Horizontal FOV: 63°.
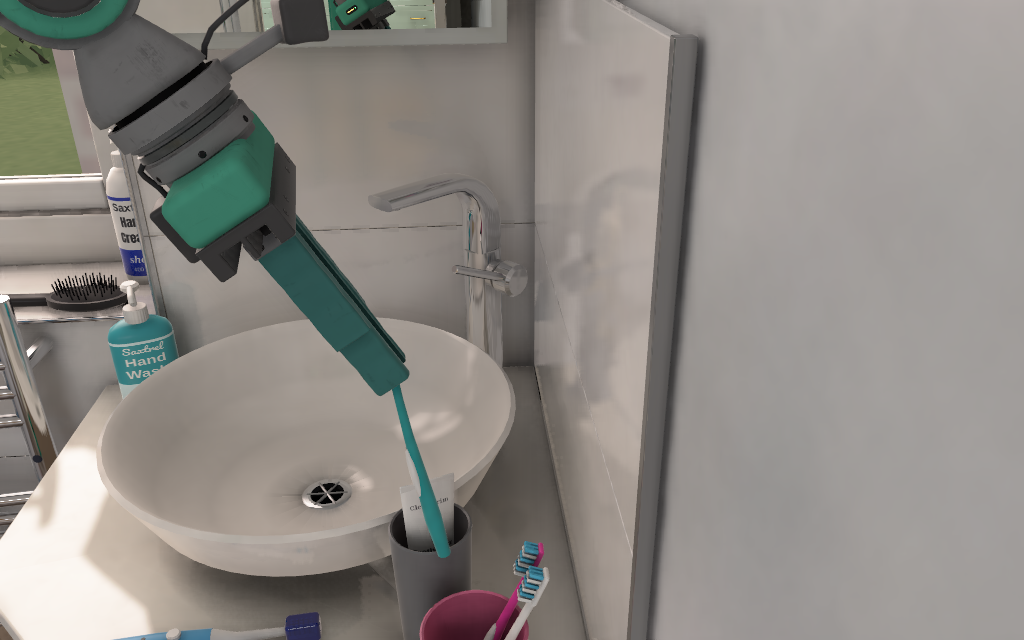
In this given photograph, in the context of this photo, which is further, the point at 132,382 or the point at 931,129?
the point at 132,382

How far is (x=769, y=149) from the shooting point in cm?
29.7

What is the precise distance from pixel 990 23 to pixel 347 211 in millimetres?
941

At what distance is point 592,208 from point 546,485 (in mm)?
411

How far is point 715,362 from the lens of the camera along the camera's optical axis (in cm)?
37.1

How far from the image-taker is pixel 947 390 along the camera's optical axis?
19.4cm

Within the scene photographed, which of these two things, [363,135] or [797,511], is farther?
[363,135]

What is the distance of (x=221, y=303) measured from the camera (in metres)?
1.102

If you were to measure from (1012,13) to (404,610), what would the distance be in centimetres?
62.9

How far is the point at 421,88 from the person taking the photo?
3.274 ft

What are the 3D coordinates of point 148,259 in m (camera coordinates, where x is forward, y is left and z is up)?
(1.066, 0.468, 0.078)

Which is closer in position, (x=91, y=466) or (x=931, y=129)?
(x=931, y=129)

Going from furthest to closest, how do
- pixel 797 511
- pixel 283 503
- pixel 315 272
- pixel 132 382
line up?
pixel 132 382 > pixel 283 503 > pixel 315 272 > pixel 797 511

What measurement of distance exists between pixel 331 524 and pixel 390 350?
0.404 m

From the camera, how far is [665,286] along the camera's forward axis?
421mm

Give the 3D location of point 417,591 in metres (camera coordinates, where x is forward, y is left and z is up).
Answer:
(0.662, 0.076, -0.217)

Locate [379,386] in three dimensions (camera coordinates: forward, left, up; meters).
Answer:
(0.519, 0.083, -0.042)

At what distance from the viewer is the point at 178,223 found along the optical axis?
15.83 inches

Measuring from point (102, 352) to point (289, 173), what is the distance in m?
0.765

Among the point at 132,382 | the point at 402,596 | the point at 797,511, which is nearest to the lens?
the point at 797,511

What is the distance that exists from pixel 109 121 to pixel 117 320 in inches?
30.25

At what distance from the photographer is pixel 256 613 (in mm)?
767

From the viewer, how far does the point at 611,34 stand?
52.4cm
